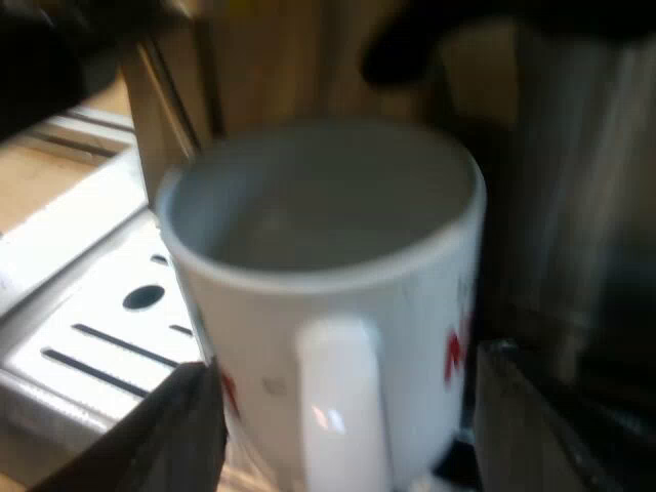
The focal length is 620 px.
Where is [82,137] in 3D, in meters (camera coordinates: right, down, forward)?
(-0.183, -0.086, 0.454)

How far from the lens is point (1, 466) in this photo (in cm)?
26.5

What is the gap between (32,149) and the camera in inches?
19.31

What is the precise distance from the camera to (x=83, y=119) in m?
0.465

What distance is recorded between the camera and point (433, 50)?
0.146 m

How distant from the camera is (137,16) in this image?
0.143 meters

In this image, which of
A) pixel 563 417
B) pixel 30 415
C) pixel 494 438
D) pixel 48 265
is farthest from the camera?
pixel 48 265

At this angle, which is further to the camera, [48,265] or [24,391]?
[48,265]

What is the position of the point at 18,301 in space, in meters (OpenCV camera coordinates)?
(-0.140, 0.020, 0.278)

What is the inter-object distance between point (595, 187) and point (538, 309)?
59mm

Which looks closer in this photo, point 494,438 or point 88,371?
point 494,438

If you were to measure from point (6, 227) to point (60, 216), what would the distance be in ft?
0.358

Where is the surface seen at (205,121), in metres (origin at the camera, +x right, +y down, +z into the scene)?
(-0.055, -0.056, 0.260)

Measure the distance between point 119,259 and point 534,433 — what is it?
0.238m

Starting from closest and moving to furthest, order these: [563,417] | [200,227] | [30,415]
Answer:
[563,417]
[200,227]
[30,415]

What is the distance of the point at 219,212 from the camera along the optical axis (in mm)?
176

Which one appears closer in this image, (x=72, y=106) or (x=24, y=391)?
(x=72, y=106)

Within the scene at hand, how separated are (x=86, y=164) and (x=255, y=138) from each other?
335mm

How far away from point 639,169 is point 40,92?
0.156m

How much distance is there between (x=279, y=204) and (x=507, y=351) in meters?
0.088

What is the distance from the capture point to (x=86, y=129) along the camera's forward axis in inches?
17.81

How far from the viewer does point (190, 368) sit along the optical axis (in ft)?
0.352

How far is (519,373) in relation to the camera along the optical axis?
106 mm
